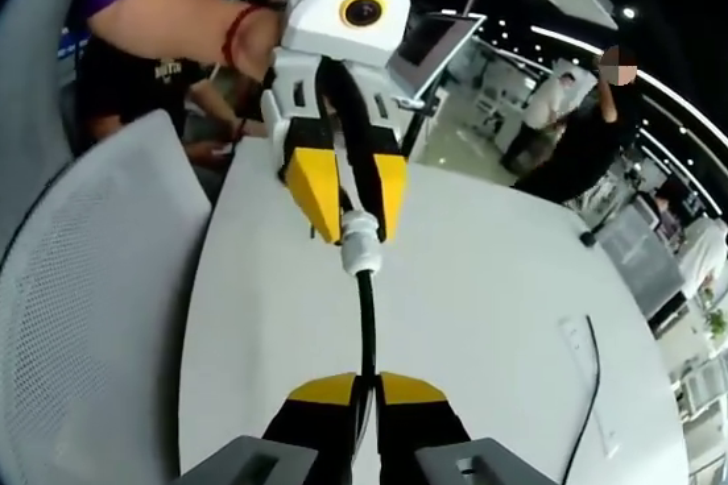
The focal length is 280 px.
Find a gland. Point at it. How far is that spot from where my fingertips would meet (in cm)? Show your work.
Where the fingertips would meet: pixel (364, 367), depth ≈ 12.5 cm
Gland: pixel (359, 249), depth ≈ 12.4 cm
Ahead = object depth - fingertip depth = 12.4 - 12.5 = -0.1 cm
Right of the fingertips ≈ -0.3 cm
Down from the fingertips ≈ -5.7 cm
Distance = √(ahead² + right² + down²) = √((-0.1)² + (-0.3)² + (-5.7)²) = 5.7 cm
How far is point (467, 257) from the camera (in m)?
0.45
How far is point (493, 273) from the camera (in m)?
0.44
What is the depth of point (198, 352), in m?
0.23
